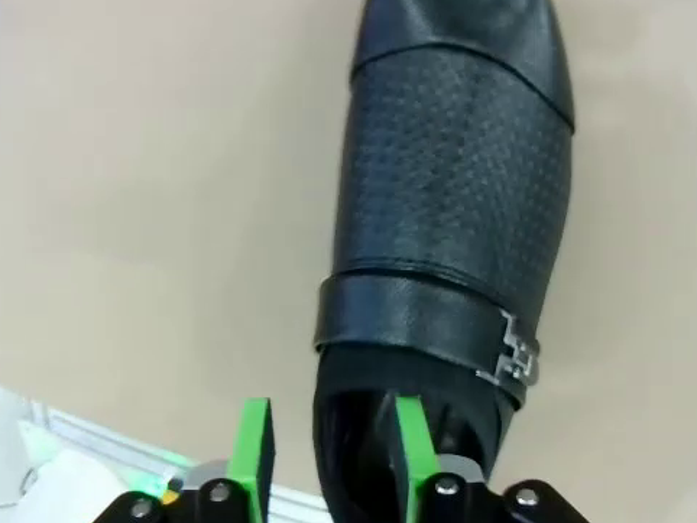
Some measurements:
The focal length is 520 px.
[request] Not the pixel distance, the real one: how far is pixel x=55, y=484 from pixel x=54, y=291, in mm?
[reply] 361 millimetres.
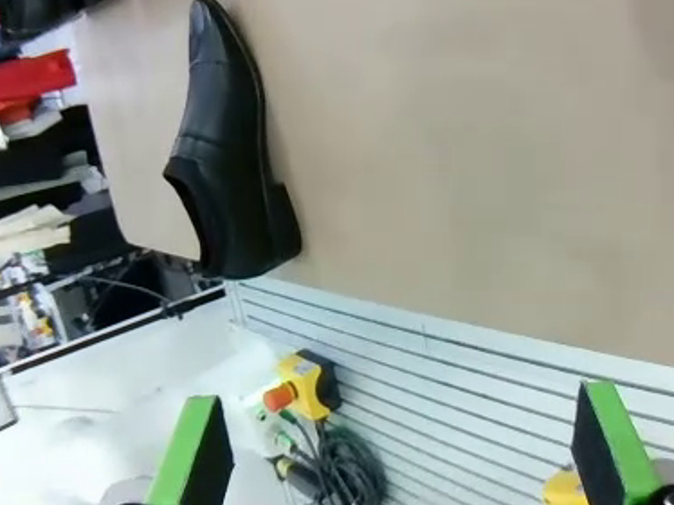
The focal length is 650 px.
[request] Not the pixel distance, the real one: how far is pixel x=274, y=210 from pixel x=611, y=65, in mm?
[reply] 364 millimetres.
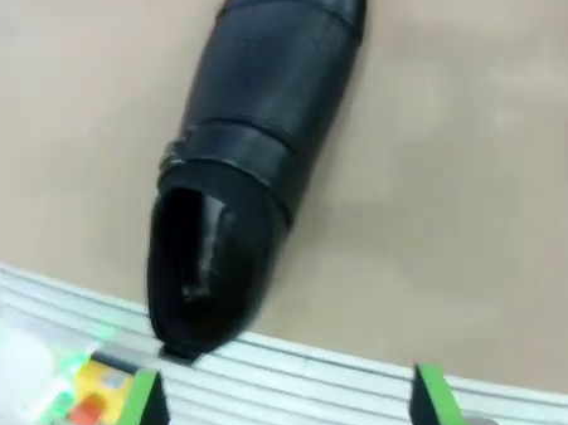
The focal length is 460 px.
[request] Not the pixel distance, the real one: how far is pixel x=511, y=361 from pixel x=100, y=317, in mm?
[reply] 493 millimetres.
